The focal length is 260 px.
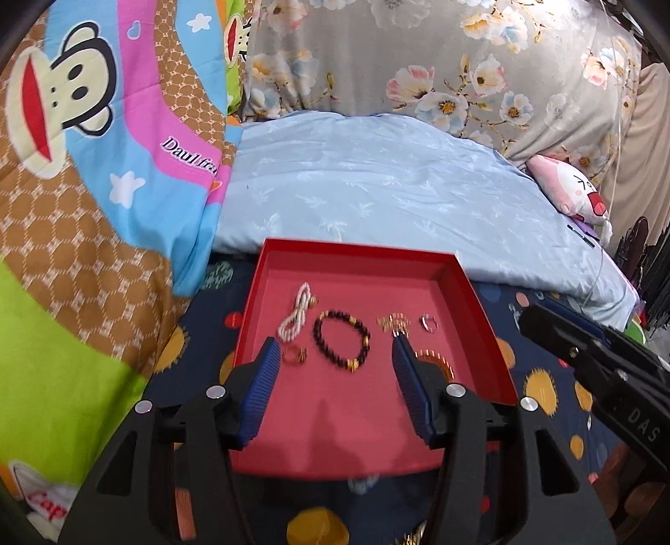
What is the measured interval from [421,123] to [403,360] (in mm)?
1049

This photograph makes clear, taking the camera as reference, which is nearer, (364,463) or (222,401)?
(222,401)

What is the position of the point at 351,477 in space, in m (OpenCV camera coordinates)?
(0.014, 0.163, 0.160)

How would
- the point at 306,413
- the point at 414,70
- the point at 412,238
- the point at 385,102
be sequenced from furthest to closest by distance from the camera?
the point at 385,102, the point at 414,70, the point at 412,238, the point at 306,413

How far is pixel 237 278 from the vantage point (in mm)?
312

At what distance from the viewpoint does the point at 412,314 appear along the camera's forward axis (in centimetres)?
29.5

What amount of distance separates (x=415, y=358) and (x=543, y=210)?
35.43 inches

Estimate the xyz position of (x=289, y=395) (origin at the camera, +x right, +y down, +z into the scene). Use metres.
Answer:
(-0.040, 0.109, 0.210)

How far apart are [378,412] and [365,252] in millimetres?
179

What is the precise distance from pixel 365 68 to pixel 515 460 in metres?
1.066

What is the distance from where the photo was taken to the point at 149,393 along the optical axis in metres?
0.181

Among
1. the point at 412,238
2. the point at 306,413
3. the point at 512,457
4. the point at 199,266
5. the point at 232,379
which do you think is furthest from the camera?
the point at 412,238

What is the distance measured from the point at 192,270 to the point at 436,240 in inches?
13.24

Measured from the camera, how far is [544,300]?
35.1 centimetres

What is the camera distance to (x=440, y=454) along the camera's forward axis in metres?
0.176

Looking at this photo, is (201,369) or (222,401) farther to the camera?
(201,369)

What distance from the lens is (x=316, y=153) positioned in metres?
0.571

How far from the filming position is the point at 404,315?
0.293 m

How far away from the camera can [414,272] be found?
1.083ft

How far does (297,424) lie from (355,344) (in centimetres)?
10.1

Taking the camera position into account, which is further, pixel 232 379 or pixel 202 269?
pixel 202 269

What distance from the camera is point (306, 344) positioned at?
251mm

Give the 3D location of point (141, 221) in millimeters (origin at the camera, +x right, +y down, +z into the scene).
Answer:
(-232, -61, 245)
